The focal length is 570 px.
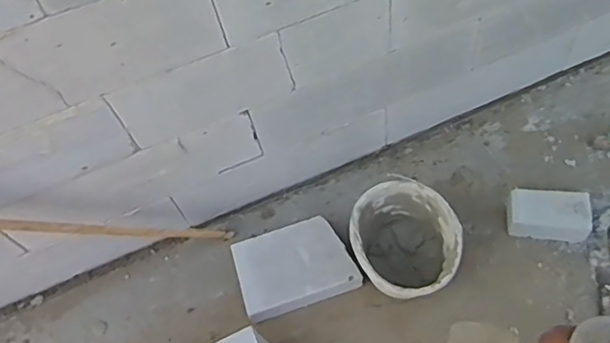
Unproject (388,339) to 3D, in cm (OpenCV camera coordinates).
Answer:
(21.4, 43.0, 145.8)

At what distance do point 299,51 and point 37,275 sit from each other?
0.934 m

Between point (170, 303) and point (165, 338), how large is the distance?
0.096m

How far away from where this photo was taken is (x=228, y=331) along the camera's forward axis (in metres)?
1.533

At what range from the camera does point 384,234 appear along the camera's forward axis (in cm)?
154.3

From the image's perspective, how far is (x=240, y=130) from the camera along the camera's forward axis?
138.3 centimetres

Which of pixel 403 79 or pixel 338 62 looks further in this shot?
pixel 403 79

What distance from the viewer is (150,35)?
41.43 inches

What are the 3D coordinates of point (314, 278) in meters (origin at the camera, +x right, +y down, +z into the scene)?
(0.025, 0.275, 1.475)

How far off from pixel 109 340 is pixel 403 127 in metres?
0.992

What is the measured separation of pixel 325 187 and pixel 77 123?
2.446 feet

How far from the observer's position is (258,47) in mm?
1181

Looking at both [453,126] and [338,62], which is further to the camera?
[453,126]

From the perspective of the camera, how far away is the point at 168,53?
42.96 inches

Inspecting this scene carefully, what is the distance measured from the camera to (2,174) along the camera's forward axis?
1.197 meters

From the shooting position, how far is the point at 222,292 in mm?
1595

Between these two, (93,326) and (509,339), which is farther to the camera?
(93,326)

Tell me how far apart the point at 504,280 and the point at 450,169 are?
360mm

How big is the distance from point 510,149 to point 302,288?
30.04 inches

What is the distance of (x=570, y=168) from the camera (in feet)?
5.321

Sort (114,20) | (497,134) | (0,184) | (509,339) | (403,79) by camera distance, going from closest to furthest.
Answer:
1. (509,339)
2. (114,20)
3. (0,184)
4. (403,79)
5. (497,134)

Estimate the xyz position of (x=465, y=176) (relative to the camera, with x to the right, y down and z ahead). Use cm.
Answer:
(47.0, 1.4, 165.3)

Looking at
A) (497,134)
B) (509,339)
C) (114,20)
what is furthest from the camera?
(497,134)
